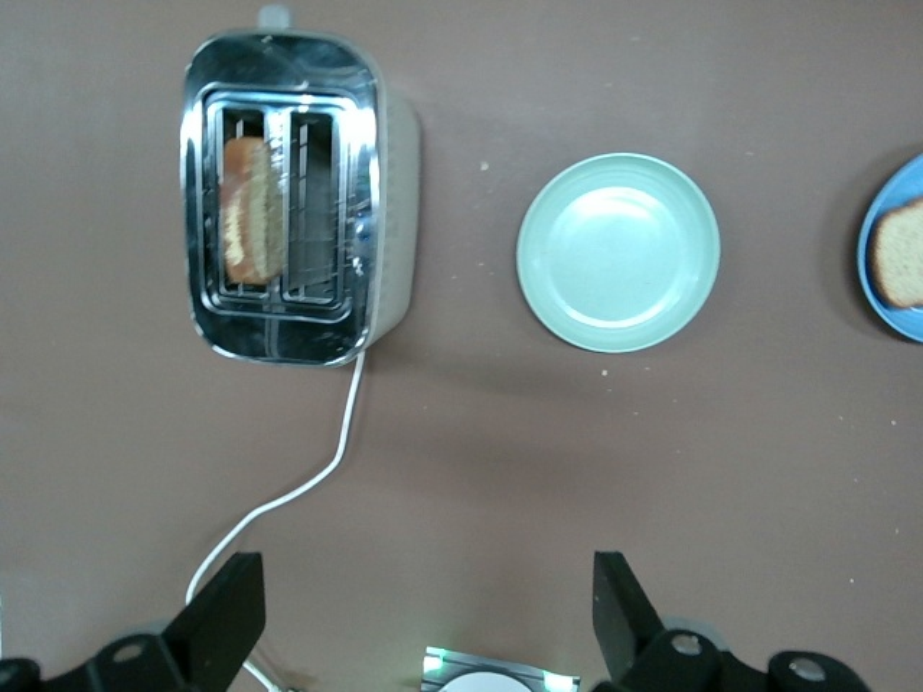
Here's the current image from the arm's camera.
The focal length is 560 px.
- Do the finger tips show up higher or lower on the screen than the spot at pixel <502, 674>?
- The finger tips are higher in the picture.
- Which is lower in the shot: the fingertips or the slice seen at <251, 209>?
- The fingertips are lower in the shot.
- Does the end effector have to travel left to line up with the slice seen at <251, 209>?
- yes
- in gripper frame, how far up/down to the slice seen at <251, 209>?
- For the arm to point straight at the slice seen at <251, 209>, its up/down shift in the tool frame is 141 mm up.
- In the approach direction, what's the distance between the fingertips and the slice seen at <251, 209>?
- Projected onto the approach axis, the distance from the fingertips to the slice seen at <251, 209> comes to 235 mm.
